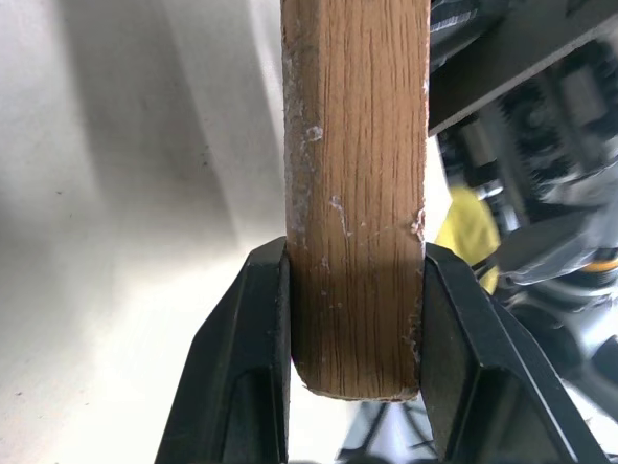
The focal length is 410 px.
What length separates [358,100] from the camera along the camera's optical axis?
0.073 meters

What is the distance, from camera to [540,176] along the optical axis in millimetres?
137

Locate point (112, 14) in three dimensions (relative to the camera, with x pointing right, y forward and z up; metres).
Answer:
(-0.066, 0.137, 0.073)

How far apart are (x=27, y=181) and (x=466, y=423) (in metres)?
0.118

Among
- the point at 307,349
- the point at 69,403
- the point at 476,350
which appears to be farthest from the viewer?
the point at 69,403

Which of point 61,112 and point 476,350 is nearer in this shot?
point 476,350

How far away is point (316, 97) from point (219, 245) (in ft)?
0.356

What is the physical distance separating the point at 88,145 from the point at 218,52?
8.3cm

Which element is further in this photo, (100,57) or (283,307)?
(100,57)

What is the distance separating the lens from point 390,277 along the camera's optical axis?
0.074 meters

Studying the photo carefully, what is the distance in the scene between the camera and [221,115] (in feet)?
0.594

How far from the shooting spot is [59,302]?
0.113 metres

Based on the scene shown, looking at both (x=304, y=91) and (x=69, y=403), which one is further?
(x=69, y=403)

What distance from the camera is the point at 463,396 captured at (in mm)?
60

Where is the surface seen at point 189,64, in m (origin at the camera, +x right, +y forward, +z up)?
(-0.049, 0.167, 0.068)

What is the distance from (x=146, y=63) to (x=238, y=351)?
127mm

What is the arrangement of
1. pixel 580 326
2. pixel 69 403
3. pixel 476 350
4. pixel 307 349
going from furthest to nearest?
pixel 580 326, pixel 69 403, pixel 307 349, pixel 476 350

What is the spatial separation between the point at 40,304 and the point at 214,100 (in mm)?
108

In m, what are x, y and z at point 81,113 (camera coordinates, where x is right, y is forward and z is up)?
(-0.069, 0.124, 0.036)

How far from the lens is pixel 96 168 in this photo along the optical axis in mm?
127

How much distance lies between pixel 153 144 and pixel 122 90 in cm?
2.0

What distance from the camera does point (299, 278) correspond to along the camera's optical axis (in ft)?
0.260

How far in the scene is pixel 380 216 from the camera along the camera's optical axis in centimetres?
7.4
